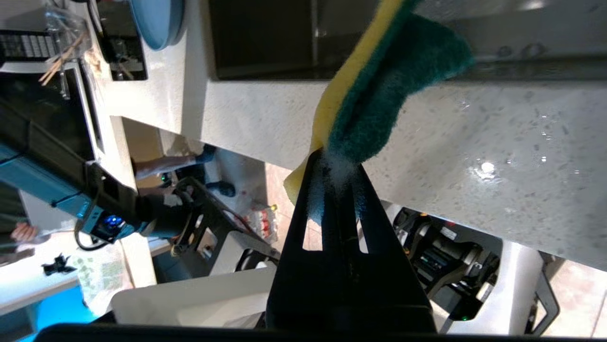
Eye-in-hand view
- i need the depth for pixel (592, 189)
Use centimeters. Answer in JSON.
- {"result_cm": 16.4}
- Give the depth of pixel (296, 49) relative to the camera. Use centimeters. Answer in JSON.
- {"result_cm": 53.8}
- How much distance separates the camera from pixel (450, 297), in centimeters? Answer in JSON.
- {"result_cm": 101.0}
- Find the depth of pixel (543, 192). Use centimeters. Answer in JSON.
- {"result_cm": 18.1}
